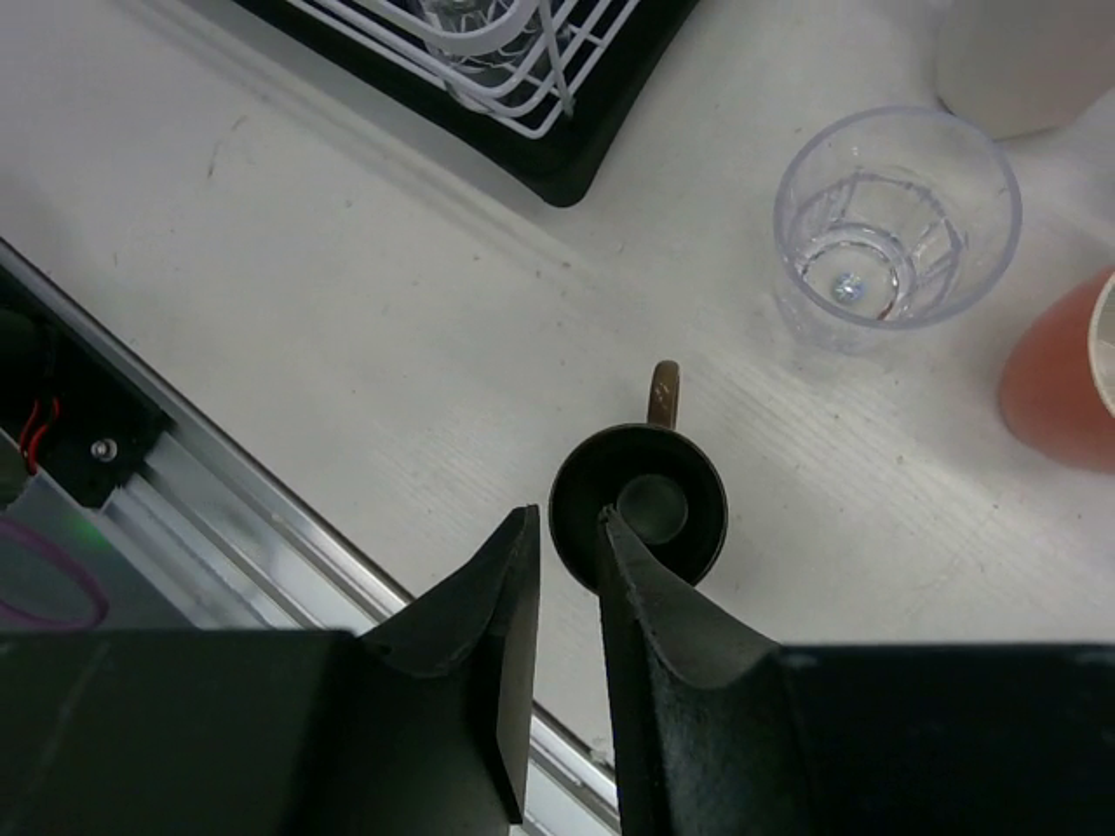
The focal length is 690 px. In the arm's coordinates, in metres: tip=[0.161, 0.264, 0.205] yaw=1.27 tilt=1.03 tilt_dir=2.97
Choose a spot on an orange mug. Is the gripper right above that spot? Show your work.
Orange mug: at (1058, 375)
Going straight down, the gripper lands at: (647, 517)
Offset right in the picture ≈ 0.150 m
Offset up in the picture ≈ 0.047 m
Picture right, in the arm's axes = (cos(yaw), sin(yaw)) = (cos(1.27), sin(1.27)) = (0.296, 0.955)
Picture up, in the arm's axes = (-sin(yaw), cos(yaw)) = (-0.955, 0.296)
Move = offset right · picture right + offset up · picture up = 0.150 · (0.296, 0.955) + 0.047 · (-0.955, 0.296) = (0.000, 0.157) m
New position = tip + move = (0.161, 0.264) + (0.000, 0.157) = (0.161, 0.421) m
Length of the move = √(0.000² + 0.157²) = 0.157 m
Lined up (within 0.02 m)? 0.157 ≥ 0.02, so no
